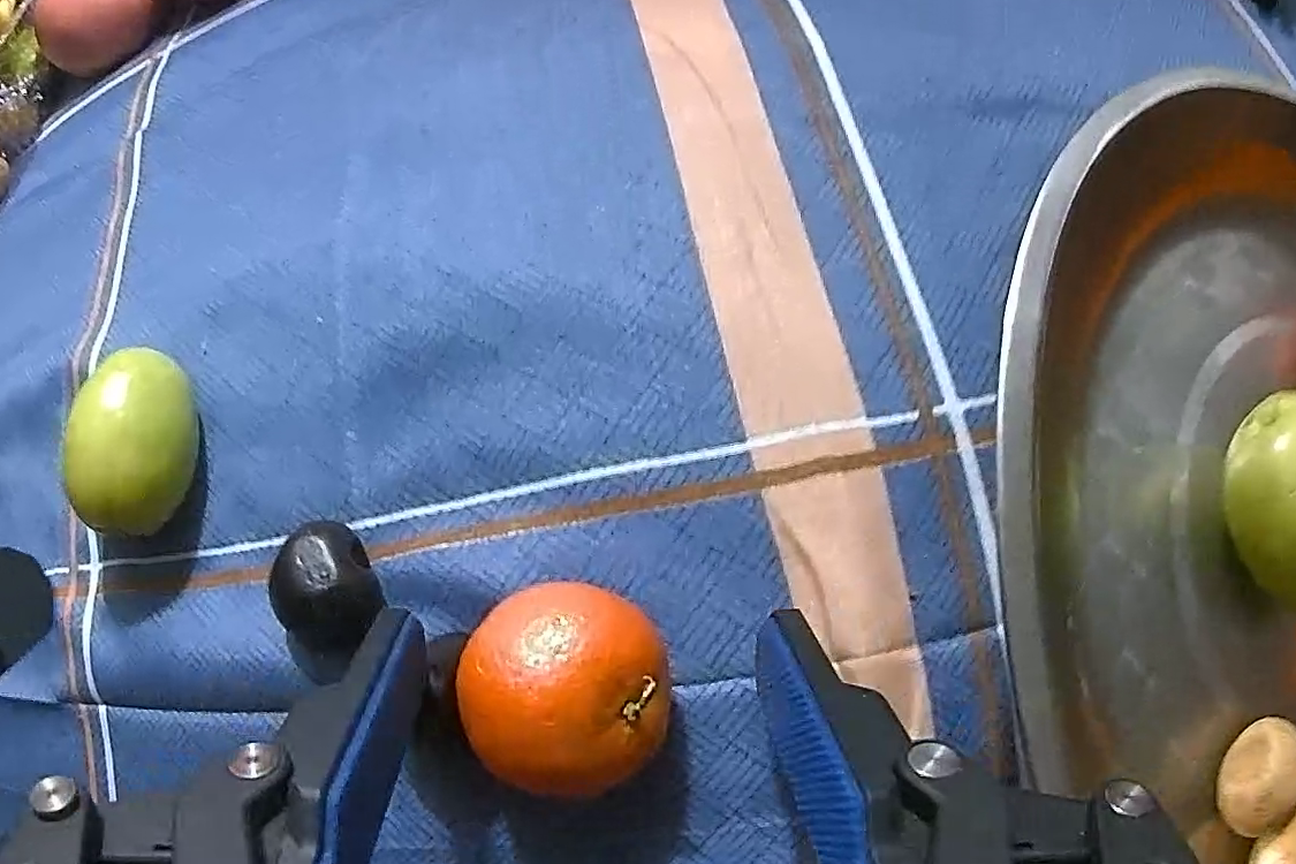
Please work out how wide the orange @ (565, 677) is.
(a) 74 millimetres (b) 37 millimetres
b
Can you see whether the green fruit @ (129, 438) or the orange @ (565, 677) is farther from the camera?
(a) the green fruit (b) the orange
a
